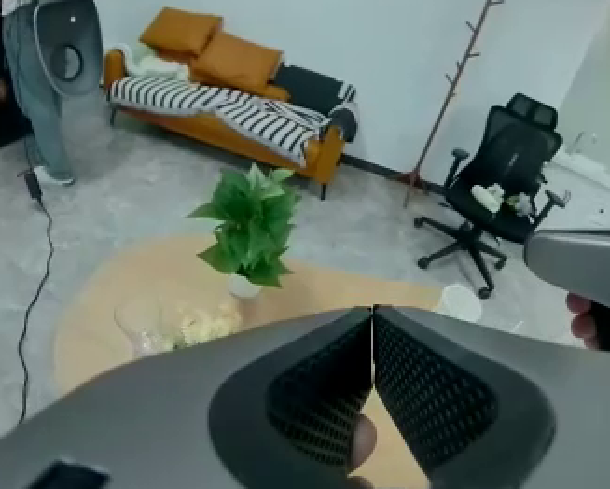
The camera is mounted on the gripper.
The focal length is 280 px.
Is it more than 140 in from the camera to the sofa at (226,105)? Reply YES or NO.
NO
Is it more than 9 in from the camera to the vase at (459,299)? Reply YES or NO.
YES
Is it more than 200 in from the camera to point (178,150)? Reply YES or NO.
NO
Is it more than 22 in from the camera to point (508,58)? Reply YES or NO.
YES
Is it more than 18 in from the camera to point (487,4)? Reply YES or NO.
YES
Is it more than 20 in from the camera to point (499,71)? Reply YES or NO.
YES
